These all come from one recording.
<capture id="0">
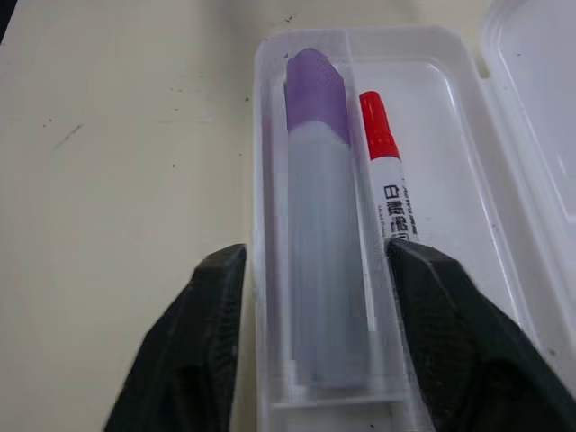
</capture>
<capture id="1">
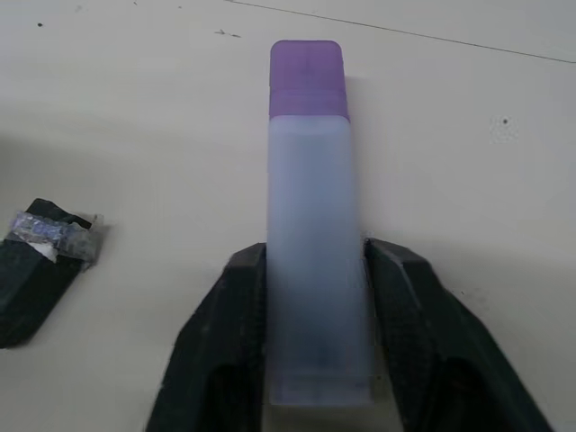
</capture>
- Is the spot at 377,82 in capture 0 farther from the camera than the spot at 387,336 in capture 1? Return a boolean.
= True
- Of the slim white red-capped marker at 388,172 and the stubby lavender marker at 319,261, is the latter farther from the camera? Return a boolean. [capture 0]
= False
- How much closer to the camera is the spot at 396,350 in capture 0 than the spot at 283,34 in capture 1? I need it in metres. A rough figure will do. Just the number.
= 0.06
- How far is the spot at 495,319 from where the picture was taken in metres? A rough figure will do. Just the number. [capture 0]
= 0.06
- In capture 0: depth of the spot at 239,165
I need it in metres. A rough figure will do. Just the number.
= 0.14
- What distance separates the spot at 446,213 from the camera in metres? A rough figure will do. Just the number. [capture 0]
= 0.13
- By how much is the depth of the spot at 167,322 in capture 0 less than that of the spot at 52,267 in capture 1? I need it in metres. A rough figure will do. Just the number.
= 0.03
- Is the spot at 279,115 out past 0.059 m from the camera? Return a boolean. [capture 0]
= True
